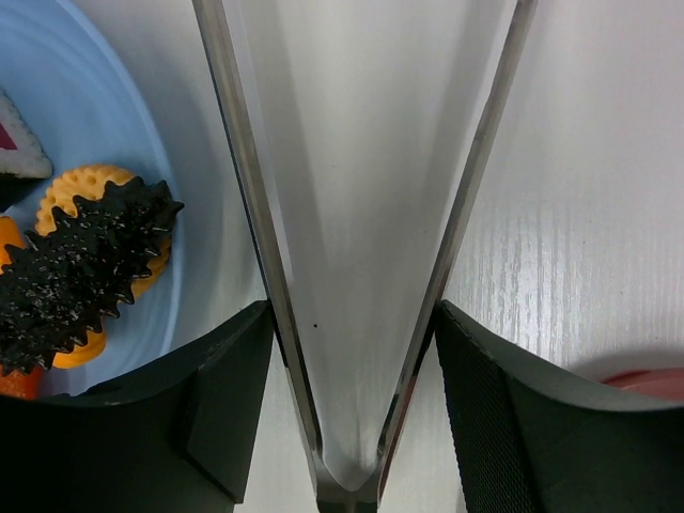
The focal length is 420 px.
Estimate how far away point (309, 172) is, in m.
0.150
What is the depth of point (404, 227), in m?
0.150
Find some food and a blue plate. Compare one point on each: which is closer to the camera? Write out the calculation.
Food: pixel (72, 273), depth ≈ 11.0 cm
Blue plate: pixel (70, 86), depth ≈ 14.8 cm
Compare the depths: 11.0 < 14.8
Closer: food
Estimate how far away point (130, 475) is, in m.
0.061
